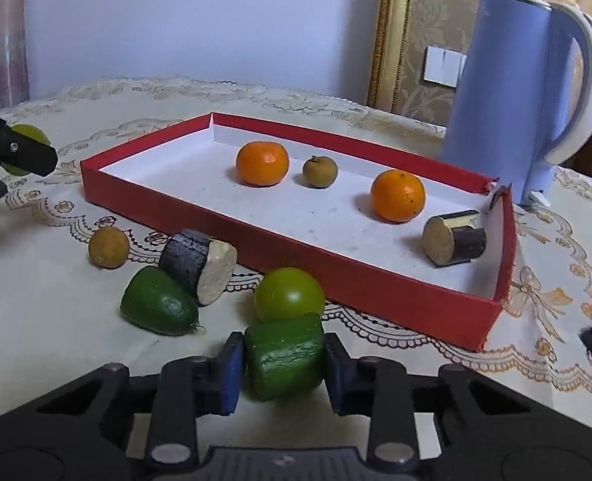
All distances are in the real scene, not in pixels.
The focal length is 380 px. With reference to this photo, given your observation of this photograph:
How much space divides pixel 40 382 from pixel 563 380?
0.916ft

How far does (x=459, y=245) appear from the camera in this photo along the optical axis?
0.234 m

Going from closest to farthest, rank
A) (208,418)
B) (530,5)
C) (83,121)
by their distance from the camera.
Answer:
(208,418), (530,5), (83,121)

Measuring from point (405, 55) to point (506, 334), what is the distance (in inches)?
32.52

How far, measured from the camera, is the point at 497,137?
358mm

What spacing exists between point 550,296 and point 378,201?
6.08 inches

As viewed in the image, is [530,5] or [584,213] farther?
[584,213]

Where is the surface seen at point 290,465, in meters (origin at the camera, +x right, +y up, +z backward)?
(-0.001, -0.036, -0.053)

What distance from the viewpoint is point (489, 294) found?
208 mm

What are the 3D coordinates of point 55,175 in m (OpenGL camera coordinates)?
(-0.245, 0.068, -0.329)

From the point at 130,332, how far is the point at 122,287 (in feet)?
0.124

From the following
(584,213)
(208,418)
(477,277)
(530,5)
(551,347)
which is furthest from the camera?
(584,213)

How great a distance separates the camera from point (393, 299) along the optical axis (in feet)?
0.628

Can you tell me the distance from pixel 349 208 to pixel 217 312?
0.155m

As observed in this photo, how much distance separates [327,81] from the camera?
3.243 feet

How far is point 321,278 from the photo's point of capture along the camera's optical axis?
0.206 m

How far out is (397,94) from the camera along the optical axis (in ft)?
2.908

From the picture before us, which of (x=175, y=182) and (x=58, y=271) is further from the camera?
(x=175, y=182)

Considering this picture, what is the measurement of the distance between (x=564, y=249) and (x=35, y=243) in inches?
17.87

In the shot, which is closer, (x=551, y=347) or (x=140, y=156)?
(x=551, y=347)

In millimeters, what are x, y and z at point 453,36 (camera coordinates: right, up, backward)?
(389, 502, -781)

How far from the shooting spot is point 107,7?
0.950 metres

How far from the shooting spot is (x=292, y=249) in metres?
0.204
